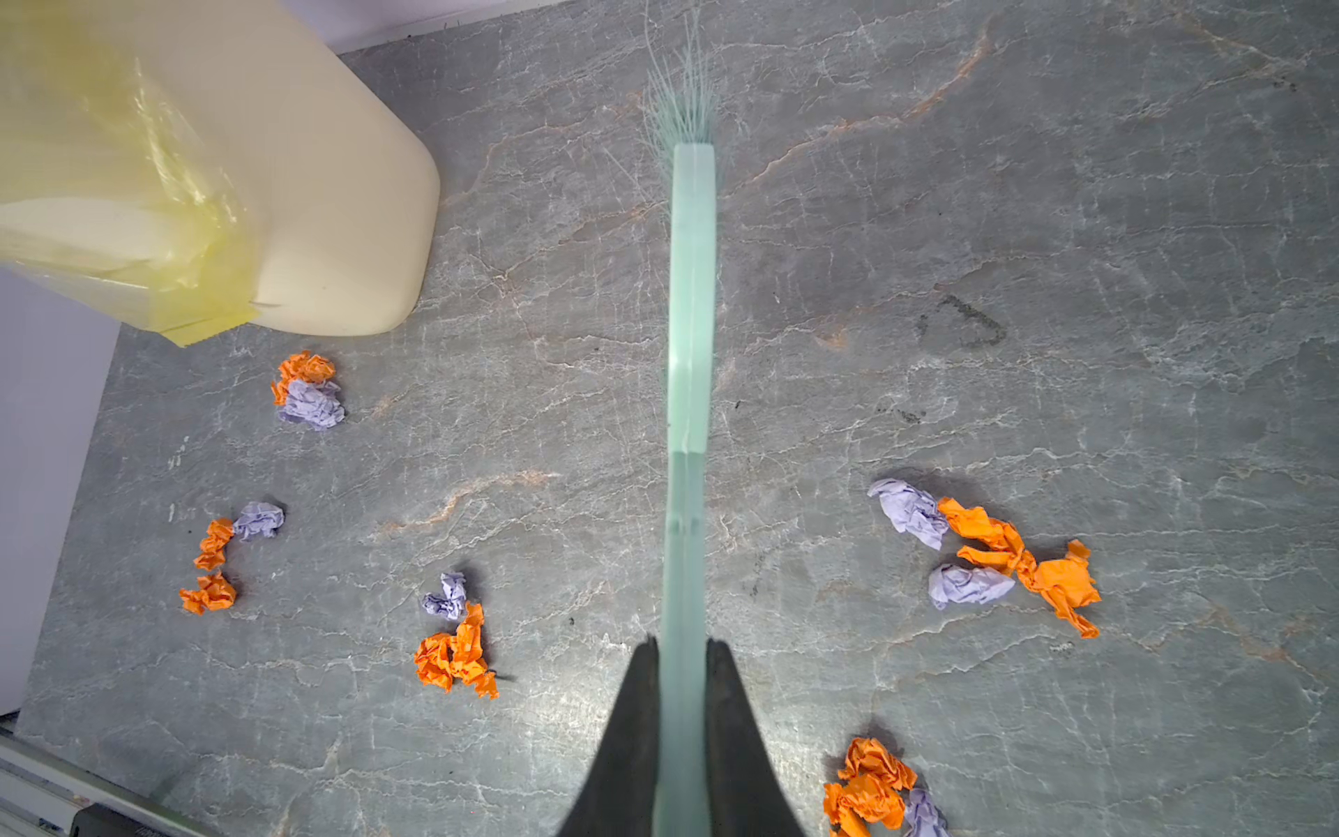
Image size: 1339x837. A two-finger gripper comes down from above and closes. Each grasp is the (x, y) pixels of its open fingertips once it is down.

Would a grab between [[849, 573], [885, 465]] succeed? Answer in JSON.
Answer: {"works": false, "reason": "slips"}

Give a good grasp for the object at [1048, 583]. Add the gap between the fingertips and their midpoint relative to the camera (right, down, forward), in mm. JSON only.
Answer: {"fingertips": [[953, 626], [991, 494]], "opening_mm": 73, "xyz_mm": [168, 83, 267]}

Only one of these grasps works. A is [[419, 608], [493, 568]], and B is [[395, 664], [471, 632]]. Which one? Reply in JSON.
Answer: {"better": "A", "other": "finger_hits_object"}

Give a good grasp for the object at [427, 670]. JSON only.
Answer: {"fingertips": [[414, 672], [492, 608]]}

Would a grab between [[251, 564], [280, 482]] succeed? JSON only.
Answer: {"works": true}

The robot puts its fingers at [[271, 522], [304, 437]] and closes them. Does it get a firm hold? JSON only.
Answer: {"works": false, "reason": "finger_hits_object"}

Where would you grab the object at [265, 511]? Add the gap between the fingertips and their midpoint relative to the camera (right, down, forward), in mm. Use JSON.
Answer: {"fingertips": [[246, 562], [279, 481]], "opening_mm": 73, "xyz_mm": [-376, 100, 425]}

